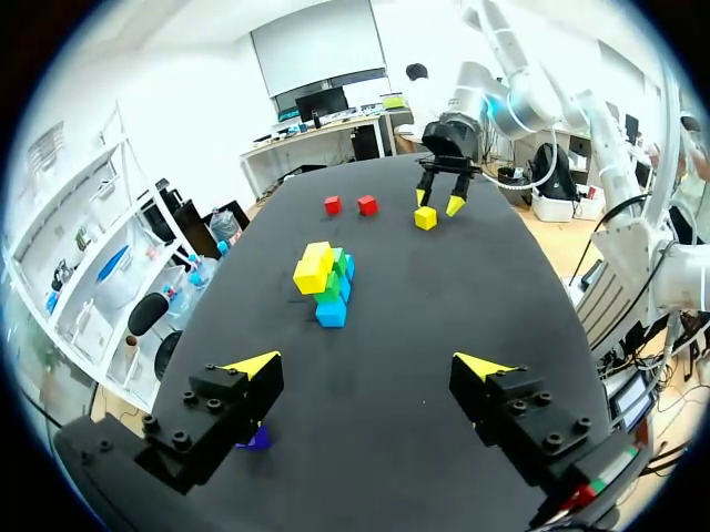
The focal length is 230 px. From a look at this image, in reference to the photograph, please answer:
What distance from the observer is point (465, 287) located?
1.022ft

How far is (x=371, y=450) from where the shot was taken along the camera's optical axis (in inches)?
7.32

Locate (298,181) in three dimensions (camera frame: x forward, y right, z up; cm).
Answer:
(79.6, -24.6, 33.3)

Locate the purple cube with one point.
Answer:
[257, 440]

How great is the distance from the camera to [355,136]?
224.4 cm

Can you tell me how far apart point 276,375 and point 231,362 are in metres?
0.270

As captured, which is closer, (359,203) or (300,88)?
(359,203)

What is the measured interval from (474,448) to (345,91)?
10.897ft

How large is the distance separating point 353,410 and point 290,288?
0.768 ft

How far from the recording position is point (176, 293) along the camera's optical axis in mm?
1119

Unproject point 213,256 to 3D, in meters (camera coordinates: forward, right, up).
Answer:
(1.745, -1.337, 0.127)

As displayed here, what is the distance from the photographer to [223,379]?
6.4 centimetres

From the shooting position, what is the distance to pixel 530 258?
31.8 centimetres

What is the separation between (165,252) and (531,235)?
1.843 metres

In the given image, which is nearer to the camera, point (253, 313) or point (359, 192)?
point (253, 313)

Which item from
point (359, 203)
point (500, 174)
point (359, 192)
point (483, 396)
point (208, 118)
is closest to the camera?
point (483, 396)

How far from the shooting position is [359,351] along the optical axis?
277 millimetres

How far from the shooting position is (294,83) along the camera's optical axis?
242.4cm
